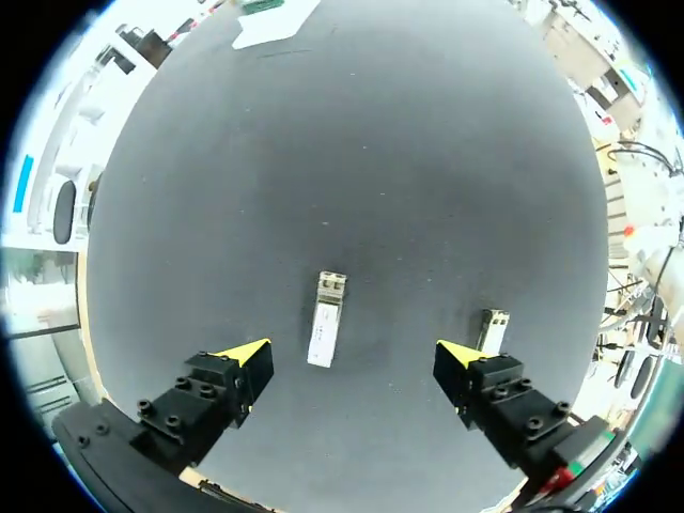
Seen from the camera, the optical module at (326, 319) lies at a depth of 12 cm.
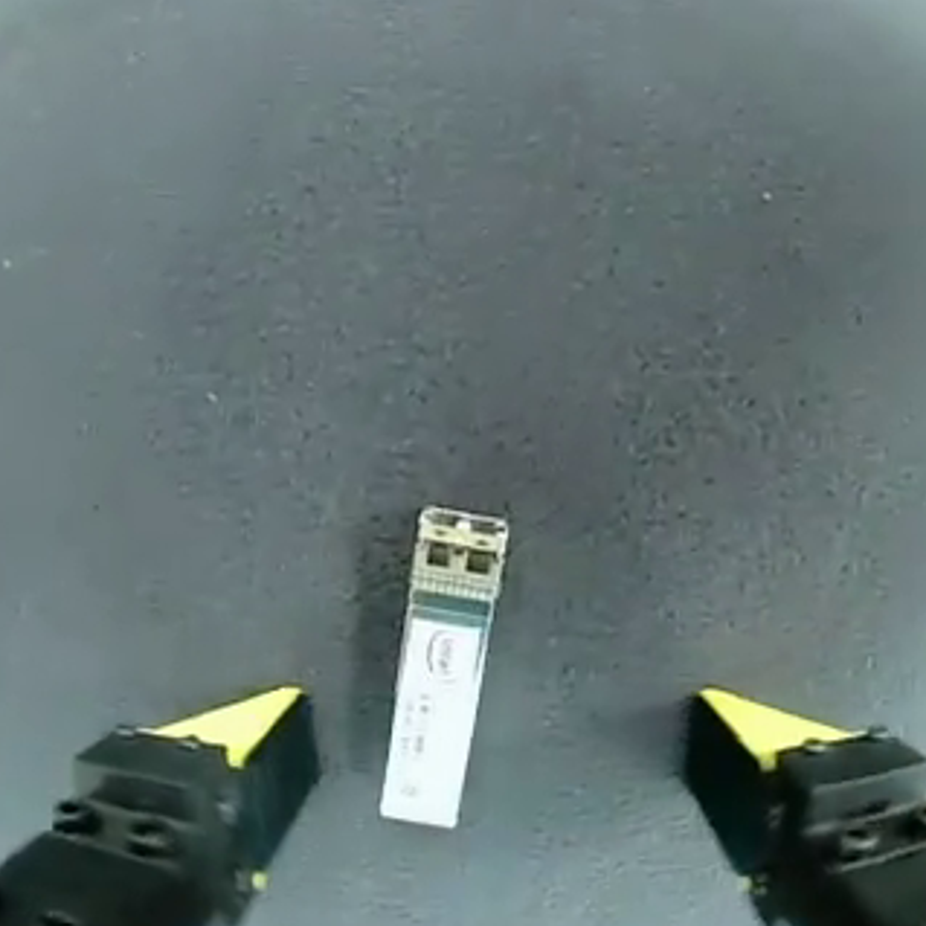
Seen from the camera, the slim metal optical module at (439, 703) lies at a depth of 9 cm.
